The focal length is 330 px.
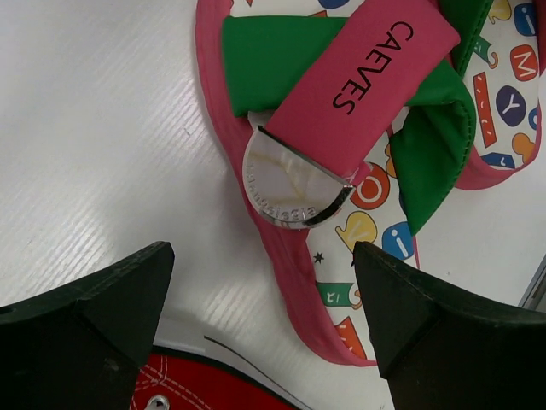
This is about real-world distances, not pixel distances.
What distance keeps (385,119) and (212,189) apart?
0.339 ft

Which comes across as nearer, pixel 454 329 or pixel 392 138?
pixel 454 329

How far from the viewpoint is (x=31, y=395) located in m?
0.067

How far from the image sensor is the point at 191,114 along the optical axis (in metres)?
0.188

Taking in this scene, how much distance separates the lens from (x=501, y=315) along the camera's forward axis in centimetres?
6.5

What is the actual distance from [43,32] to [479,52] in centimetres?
24.2

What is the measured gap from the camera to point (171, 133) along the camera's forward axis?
0.185 m

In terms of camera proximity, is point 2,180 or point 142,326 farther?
point 2,180

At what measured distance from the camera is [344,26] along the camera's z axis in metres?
0.142

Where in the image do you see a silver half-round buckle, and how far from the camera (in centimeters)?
(290, 184), 14.1 centimeters

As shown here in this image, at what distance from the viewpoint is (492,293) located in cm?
26.3

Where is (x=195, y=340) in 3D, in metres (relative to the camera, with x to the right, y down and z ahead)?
(-0.042, 0.068, 0.174)

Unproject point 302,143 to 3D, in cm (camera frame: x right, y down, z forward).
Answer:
(1.1, -2.7, 13.9)

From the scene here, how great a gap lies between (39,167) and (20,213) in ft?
0.080

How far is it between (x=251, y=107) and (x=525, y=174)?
0.243 metres

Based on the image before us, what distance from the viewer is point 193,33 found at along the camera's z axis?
0.610 ft

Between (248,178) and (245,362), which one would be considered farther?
(245,362)

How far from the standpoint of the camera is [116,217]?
178 mm
